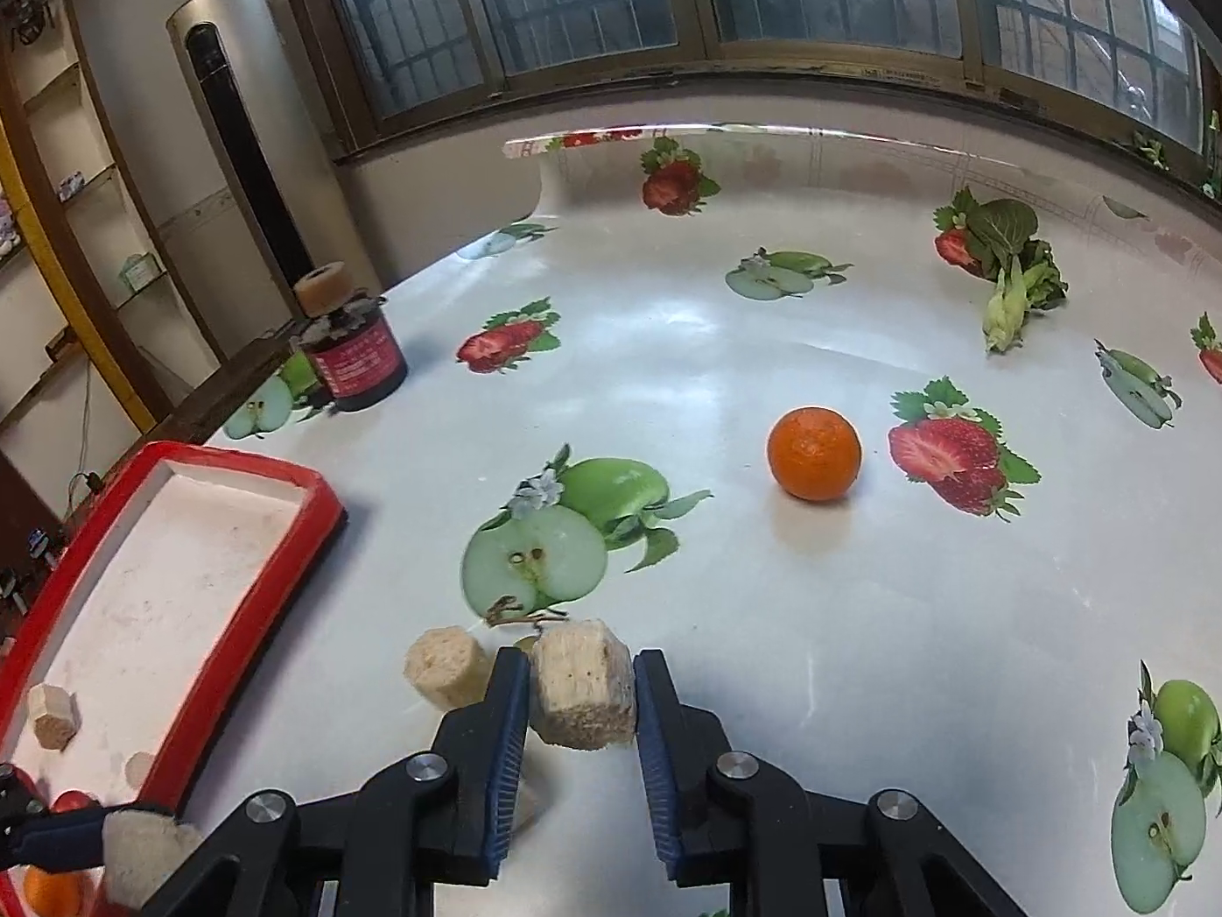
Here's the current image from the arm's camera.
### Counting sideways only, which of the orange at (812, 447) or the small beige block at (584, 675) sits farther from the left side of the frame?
The orange

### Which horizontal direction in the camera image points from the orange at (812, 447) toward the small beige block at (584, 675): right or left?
Left

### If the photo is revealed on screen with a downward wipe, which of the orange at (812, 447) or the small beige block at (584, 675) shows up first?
The orange

